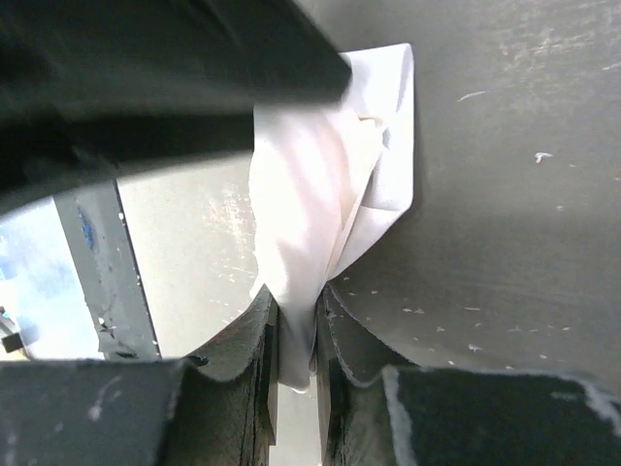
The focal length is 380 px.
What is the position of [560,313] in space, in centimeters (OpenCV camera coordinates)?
(6.9, 2.1, 10.4)

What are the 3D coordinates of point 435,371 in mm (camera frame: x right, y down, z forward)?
(11, 12, 34)

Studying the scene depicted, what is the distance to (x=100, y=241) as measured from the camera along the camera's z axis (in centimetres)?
29.8

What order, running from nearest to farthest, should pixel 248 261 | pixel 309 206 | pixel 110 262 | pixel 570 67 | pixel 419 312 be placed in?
pixel 570 67 → pixel 309 206 → pixel 419 312 → pixel 248 261 → pixel 110 262

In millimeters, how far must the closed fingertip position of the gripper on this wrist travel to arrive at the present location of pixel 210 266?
83

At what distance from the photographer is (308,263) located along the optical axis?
116mm

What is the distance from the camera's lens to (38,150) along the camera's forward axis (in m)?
0.088

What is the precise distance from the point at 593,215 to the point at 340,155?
0.069m

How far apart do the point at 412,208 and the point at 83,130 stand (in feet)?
0.317

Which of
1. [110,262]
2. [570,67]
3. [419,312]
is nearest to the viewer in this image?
[570,67]

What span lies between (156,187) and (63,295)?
0.266m

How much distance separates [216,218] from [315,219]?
0.311 feet

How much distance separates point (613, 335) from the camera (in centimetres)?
9.8

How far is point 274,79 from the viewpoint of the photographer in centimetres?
8.7

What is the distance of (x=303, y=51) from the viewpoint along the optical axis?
9.4 cm

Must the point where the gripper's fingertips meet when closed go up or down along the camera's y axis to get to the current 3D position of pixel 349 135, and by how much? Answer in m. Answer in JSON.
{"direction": "up", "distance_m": 0.052}

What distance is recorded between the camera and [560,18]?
8.6 centimetres

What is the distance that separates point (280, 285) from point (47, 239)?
36.9 centimetres

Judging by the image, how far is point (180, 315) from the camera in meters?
0.254

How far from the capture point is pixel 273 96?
8.9cm

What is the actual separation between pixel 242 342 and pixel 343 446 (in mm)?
32

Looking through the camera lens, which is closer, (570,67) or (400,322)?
(570,67)

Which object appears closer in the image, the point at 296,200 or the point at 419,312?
the point at 296,200

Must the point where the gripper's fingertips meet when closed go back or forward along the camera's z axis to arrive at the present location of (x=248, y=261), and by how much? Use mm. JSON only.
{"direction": "forward", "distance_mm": 39}

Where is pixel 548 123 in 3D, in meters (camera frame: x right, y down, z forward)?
(0.059, -0.028, 0.093)

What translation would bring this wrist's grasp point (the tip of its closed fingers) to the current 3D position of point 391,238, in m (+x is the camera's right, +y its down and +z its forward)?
(0.032, -0.019, -0.017)

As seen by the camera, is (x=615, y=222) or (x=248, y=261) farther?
(x=248, y=261)
